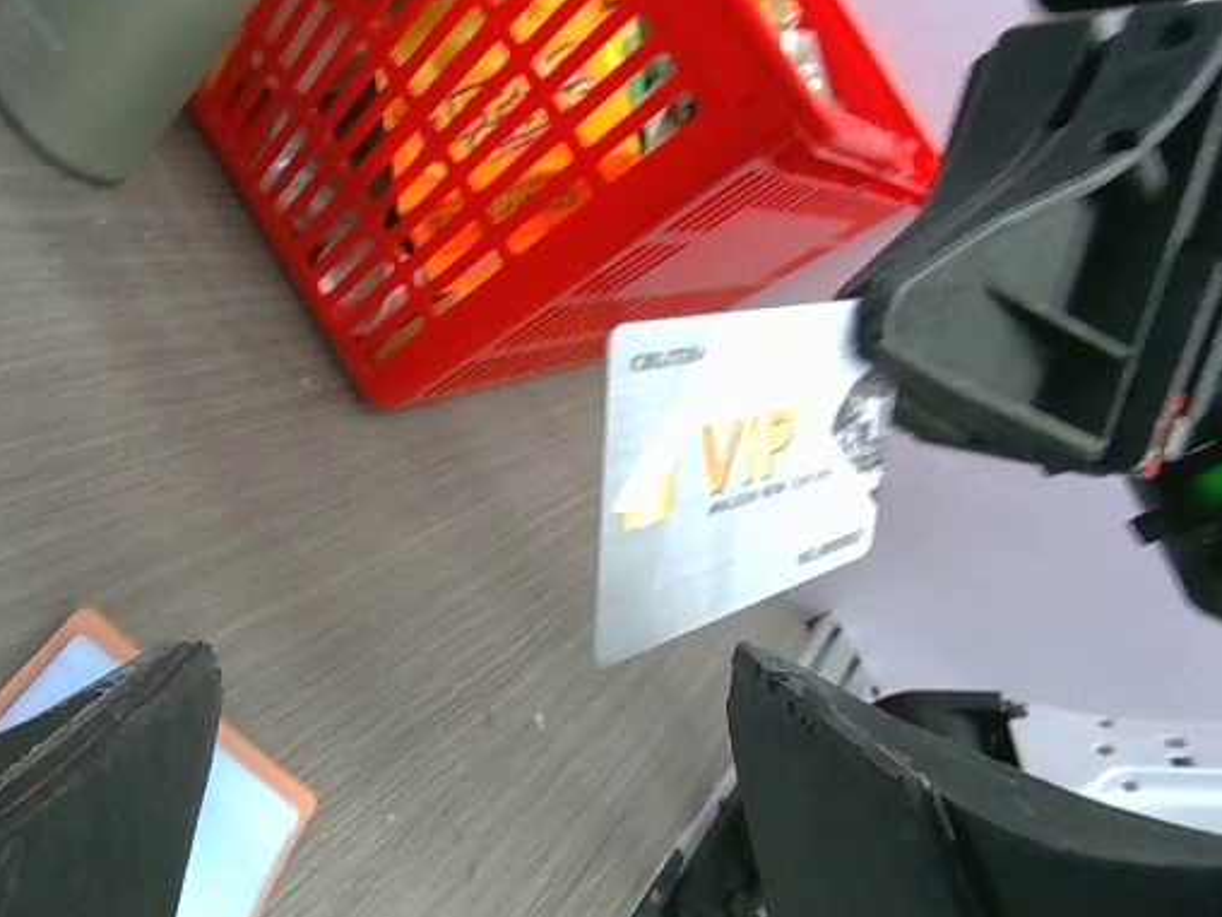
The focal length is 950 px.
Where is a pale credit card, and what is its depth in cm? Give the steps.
Position in the image: (744, 417)
Edges: (740, 609), (753, 310)
Size in the image = sqrt((753 - 740)**2 + (609 - 310)**2) = 299 px
Real size ~ 5.3 cm
Depth = focal length * real size / size in the image = 950 * 5.3 / 299 = 16.8 cm
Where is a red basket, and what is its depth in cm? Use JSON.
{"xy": [429, 135], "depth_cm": 38.9}
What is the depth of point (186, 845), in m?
0.135
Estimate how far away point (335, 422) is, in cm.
44.1
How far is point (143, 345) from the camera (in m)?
0.375
